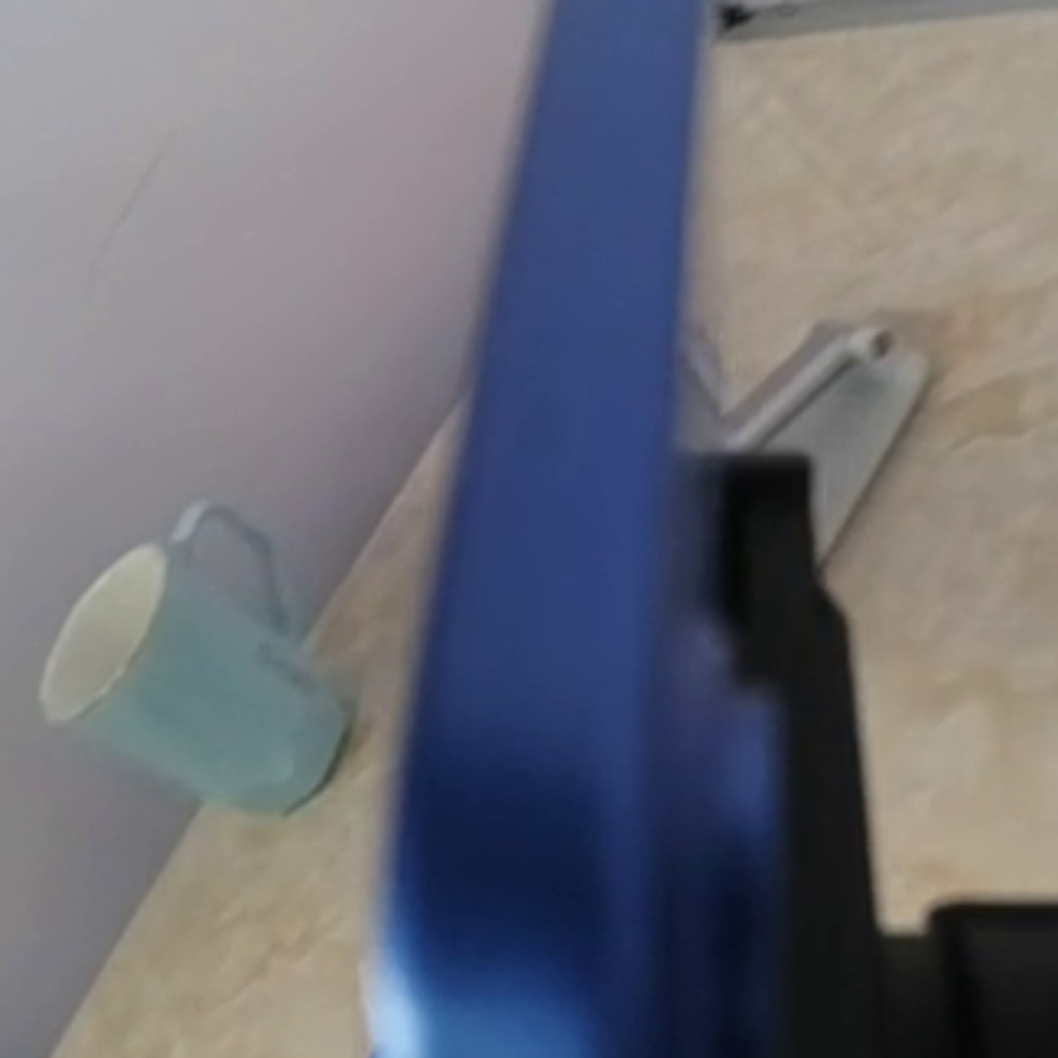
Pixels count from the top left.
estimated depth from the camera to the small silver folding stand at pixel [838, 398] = 59 cm.
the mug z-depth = 63 cm.
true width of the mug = 13 cm.
